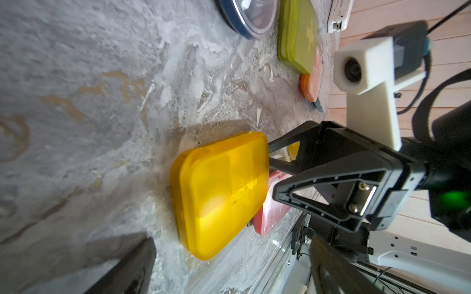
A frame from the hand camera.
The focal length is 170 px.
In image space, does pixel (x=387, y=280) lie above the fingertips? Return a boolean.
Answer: False.
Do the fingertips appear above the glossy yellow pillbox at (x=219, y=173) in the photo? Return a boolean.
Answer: False.
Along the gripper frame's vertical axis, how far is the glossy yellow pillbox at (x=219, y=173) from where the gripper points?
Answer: It's 1 in up in the gripper's frame.
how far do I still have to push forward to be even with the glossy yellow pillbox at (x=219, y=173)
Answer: The glossy yellow pillbox at (x=219, y=173): 1 in.
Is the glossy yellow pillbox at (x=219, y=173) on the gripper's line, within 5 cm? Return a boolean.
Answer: True
